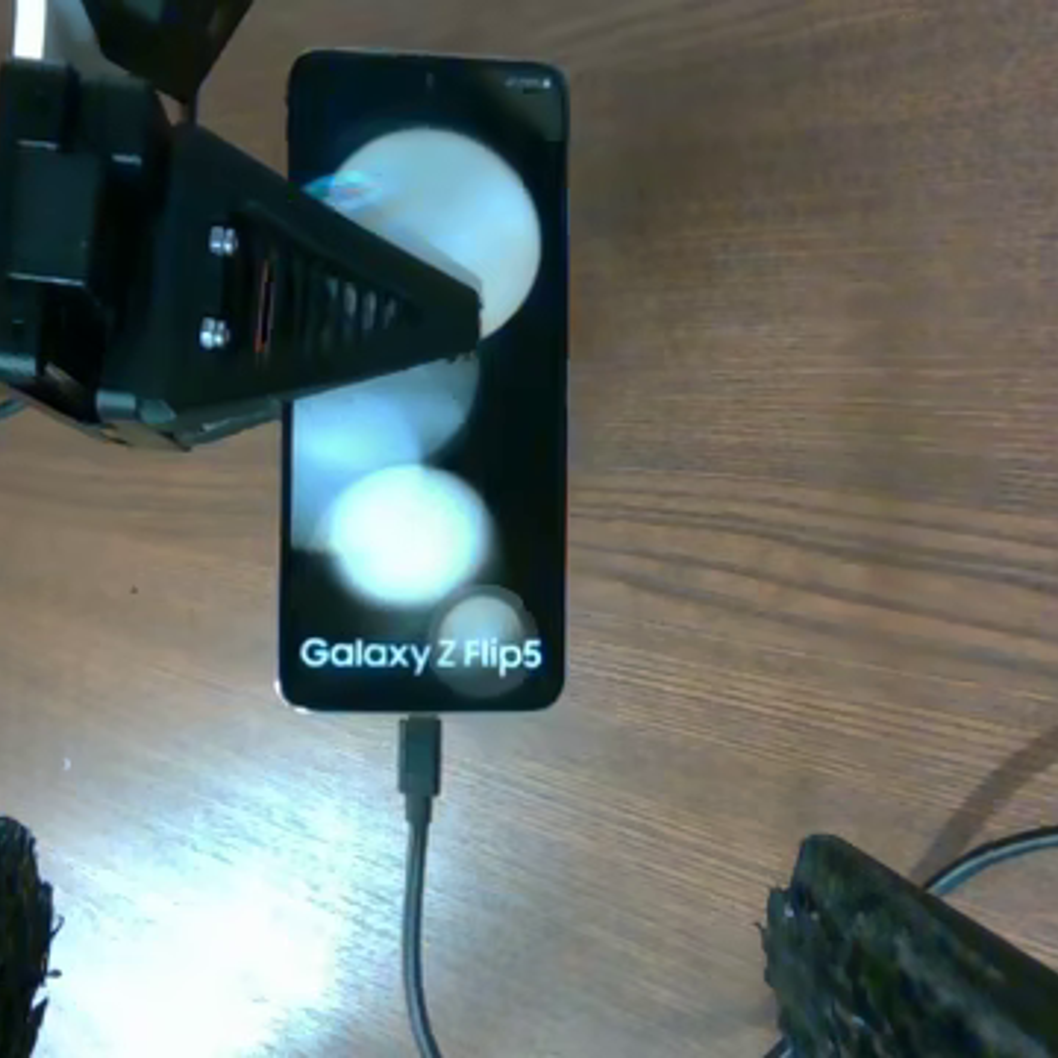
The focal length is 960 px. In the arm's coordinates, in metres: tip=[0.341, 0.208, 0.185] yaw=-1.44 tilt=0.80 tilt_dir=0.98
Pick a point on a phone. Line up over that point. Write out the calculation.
Phone: pixel (424, 133)
Going straight down, the gripper lands at: (882, 700)
Error right in the image ≈ -0.082 m
Error up in the image ≈ 0.142 m
Image right, in the arm's axes = (cos(yaw), sin(yaw)) = (cos(-1.44), sin(-1.44)) = (0.130, -0.991)
Image up, in the arm's axes = (-sin(yaw), cos(yaw)) = (0.991, 0.130)
Move = error right × image right + error up × image up = -0.082 × (0.130, -0.991) + 0.142 × (0.991, 0.130) = (0.130, 0.100) m
New position = tip + move = (0.341, 0.208) + (0.130, 0.100) = (0.471, 0.308) m
Distance to move = √(0.130² + 0.100²) = 0.164 m
Lined up to begin with (within 0.02 m)? 0.164 ≥ 0.02, so no
